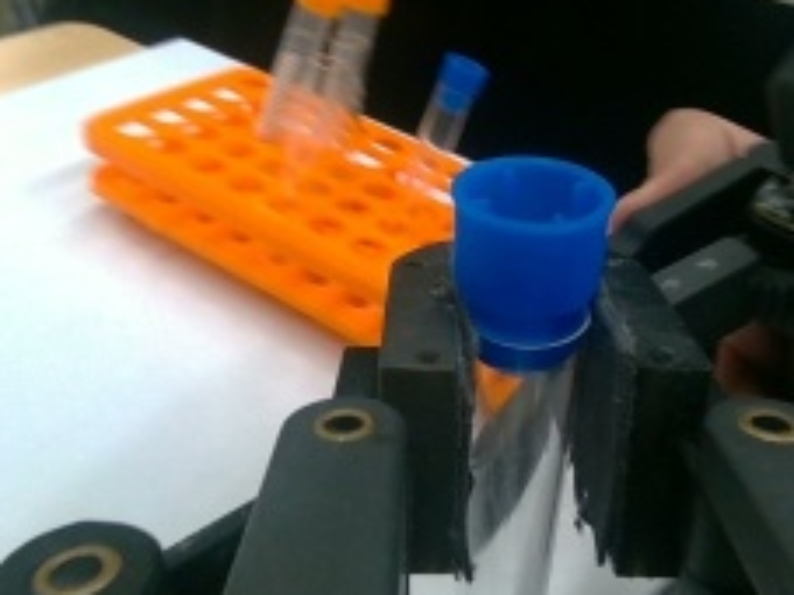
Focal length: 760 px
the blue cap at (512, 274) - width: 1.6cm.
